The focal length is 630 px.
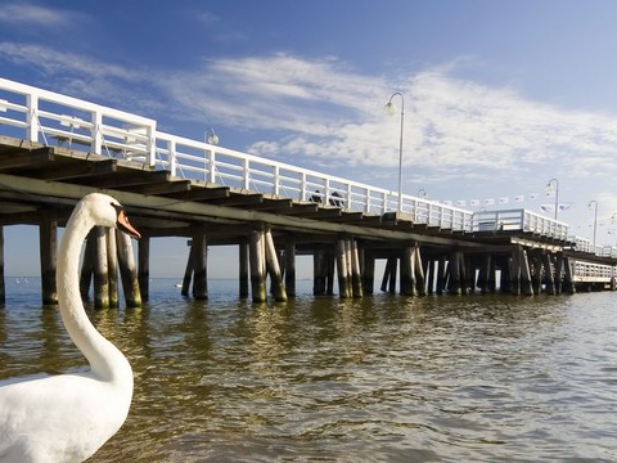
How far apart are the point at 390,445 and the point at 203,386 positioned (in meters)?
2.78

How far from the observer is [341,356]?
10.5 meters

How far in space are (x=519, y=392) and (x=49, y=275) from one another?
1517cm

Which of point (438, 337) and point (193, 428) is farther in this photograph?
point (438, 337)

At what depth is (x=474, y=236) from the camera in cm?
3789

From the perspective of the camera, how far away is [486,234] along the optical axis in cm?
3833

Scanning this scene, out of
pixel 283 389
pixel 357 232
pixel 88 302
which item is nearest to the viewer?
pixel 283 389

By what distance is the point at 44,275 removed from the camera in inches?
746

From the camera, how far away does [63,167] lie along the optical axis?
1525 centimetres

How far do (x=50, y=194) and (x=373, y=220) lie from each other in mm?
14802

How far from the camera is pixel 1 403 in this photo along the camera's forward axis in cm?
297

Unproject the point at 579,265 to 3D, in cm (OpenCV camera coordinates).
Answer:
(2273, 288, 5478)

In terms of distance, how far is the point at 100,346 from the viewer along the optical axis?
3.19 metres

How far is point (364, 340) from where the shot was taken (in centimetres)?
1294

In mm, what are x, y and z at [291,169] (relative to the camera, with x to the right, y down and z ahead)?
(-629, -2200, 22126)

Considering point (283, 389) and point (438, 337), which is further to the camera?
point (438, 337)

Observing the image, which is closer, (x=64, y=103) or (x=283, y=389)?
(x=283, y=389)

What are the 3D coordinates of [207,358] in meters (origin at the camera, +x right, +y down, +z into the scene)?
(-1.58, 1.98, 9.70)

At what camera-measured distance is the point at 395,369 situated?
30.9ft

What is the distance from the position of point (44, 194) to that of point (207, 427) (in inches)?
505

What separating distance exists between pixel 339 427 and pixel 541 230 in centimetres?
4048

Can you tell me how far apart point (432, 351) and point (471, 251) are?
3157 centimetres

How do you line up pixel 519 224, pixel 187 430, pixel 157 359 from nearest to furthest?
pixel 187 430 < pixel 157 359 < pixel 519 224
